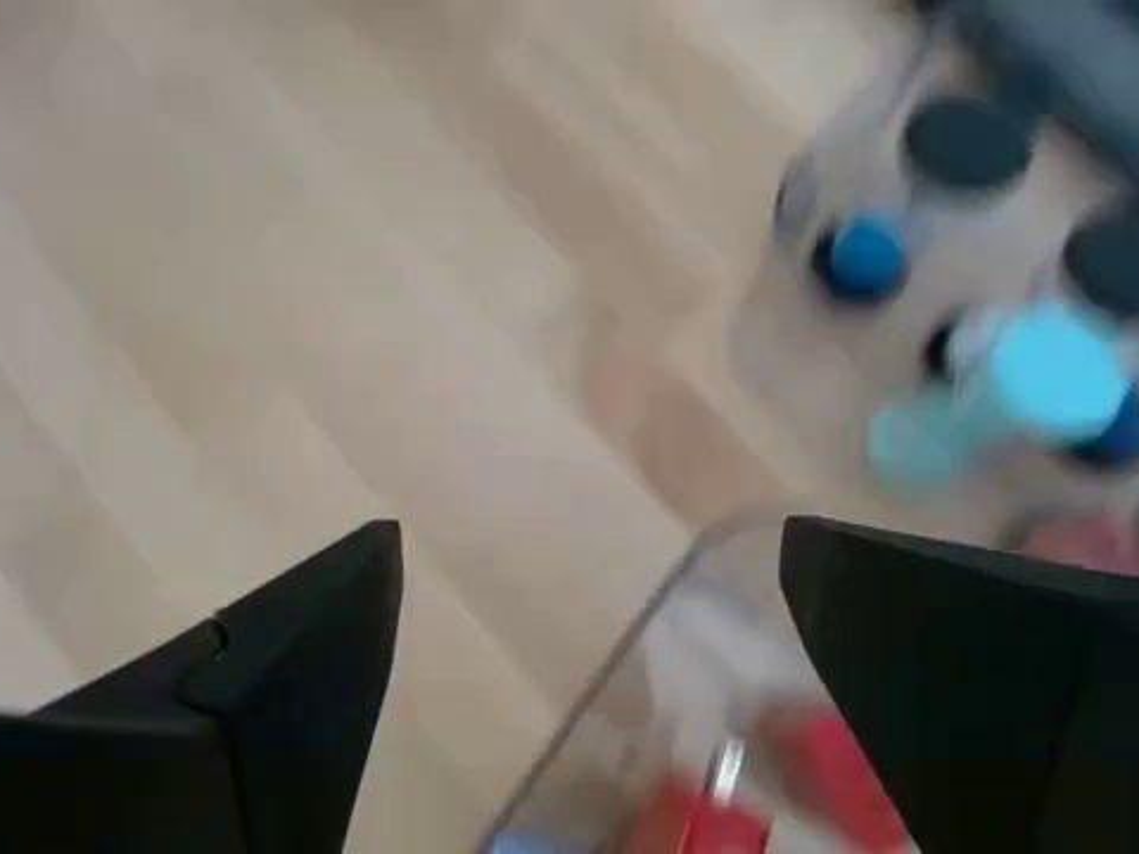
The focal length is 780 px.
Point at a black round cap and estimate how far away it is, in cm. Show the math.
Position in the image: (966, 141)
Edges: (905, 144), (1031, 144)
Apparent span = 1031 - 905 = 126 px
Physical span ≈ 4.5 cm
Distance = focal length * physical span / apparent span = 780 * 4.5 / 126 = 27.9 cm
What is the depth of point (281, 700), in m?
0.068
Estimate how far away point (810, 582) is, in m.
0.100
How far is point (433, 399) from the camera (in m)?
0.353
